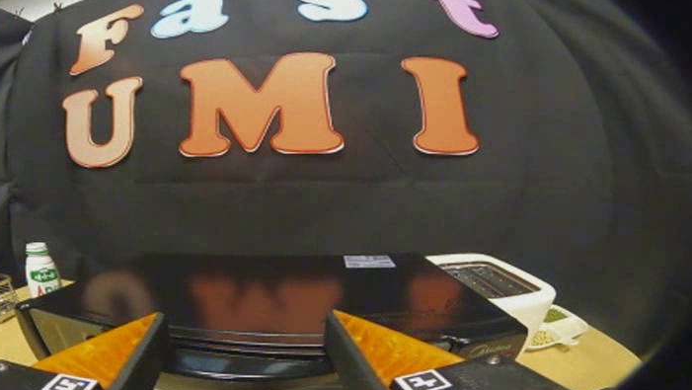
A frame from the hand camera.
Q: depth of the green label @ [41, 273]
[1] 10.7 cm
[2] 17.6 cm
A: 2
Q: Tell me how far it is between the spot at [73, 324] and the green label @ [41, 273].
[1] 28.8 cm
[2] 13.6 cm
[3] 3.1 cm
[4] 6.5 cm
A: 1
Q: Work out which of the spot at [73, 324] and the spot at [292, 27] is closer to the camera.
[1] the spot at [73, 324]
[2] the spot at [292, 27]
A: 1
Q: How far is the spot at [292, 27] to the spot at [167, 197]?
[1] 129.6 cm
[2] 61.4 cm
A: 2
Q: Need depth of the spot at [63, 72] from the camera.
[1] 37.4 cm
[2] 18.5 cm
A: 1
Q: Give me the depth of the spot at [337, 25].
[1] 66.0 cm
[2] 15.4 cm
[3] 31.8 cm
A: 1
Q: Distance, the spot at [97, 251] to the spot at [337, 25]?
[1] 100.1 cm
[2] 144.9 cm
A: 1
